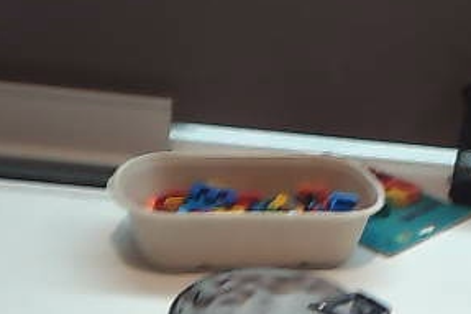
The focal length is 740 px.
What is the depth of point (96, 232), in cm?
54.1
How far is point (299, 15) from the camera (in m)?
0.676
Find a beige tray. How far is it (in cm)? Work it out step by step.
Position in the image: (174, 240)
Edges: (125, 210), (378, 210)
Size in pixels = 378 - 125 = 253 px
True size: about 16.6 cm
Distance = focal length * true size / size in pixels = 740 * 16.6 / 253 = 48.6 cm
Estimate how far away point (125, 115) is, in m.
0.675
